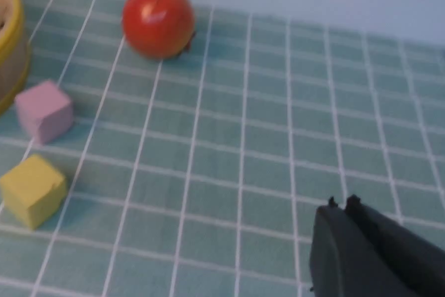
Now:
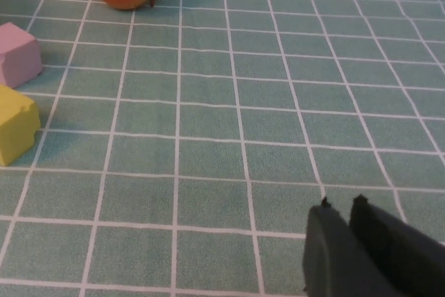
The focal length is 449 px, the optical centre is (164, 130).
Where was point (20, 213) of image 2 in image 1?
[41, 282]
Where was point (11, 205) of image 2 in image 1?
[34, 273]
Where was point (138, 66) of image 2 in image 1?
[158, 127]
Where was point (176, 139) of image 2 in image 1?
[181, 217]
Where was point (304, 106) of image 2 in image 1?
[300, 193]
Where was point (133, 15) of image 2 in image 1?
[160, 65]
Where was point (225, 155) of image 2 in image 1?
[222, 238]
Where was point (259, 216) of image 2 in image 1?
out of view
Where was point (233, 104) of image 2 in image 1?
[237, 182]
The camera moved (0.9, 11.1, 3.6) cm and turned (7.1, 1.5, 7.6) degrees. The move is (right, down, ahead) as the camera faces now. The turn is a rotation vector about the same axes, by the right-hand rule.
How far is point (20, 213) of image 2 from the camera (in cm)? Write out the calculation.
Match in image 1: (41, 282)
Lens distortion: small
With the camera's turn undone = (41, 282) rotated by (-7.1, -1.5, -7.6) degrees = (48, 365)
Shift in y = 365 - 213 = 152 px
Pixels from centre = 365 - 130 = 235 px
Depth = (focal length * move down - pixels from centre * move ahead) / shift = (449 * 11.1 - 235 * 3.6) / 152 = (4983.9 - 846) / 152 = 4137.9 / 152 = 27.2 cm
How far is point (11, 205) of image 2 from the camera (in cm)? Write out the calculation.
Match in image 1: (34, 273)
Lens distortion: small
With the camera's turn undone = (34, 273) rotated by (-7.1, -1.5, -7.6) degrees = (39, 357)
Shift in y = 357 - 205 = 152 px
Pixels from centre = 357 - 130 = 227 px
Depth = (focal length * move down - pixels from centre * move ahead) / shift = (449 * 11.1 - 227 * 3.6) / 152 = (4983.9 - 817.2) / 152 = 4166.7 / 152 = 27.4 cm
